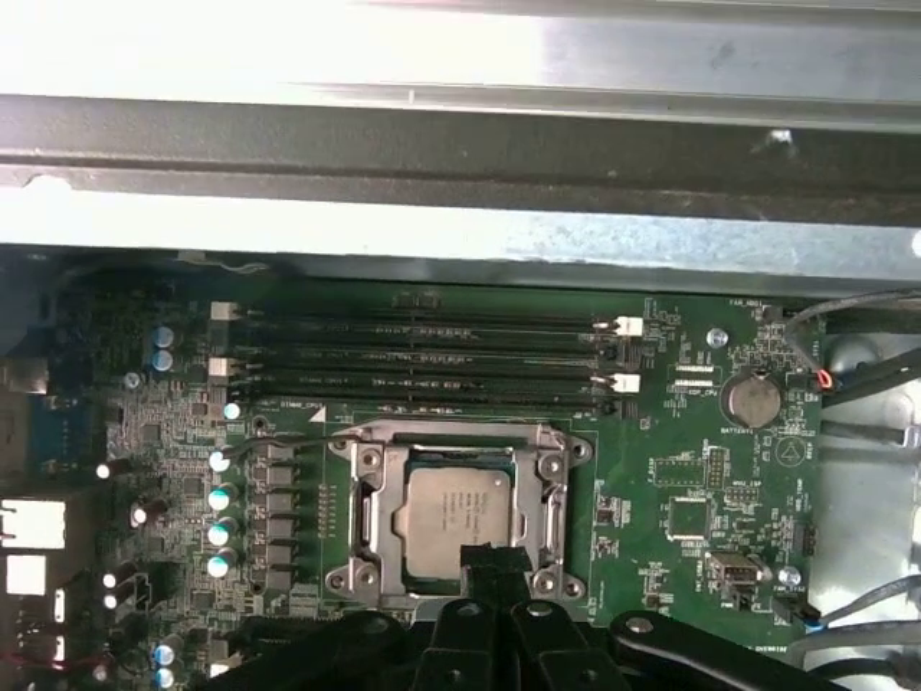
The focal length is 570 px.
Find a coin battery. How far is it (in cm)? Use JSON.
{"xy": [749, 396], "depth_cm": 22.3}
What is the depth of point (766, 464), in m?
0.230
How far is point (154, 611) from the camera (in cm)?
23.0
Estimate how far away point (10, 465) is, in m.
0.206
